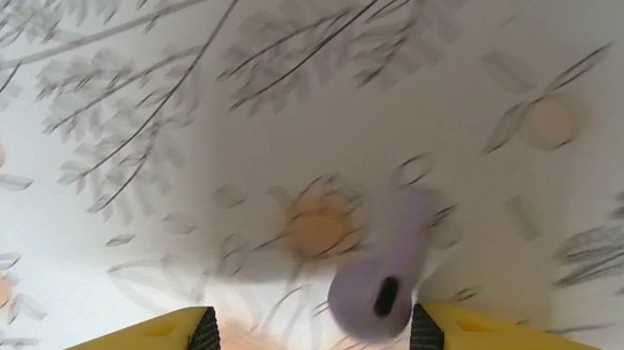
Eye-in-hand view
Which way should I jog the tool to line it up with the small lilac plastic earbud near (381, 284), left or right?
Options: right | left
right

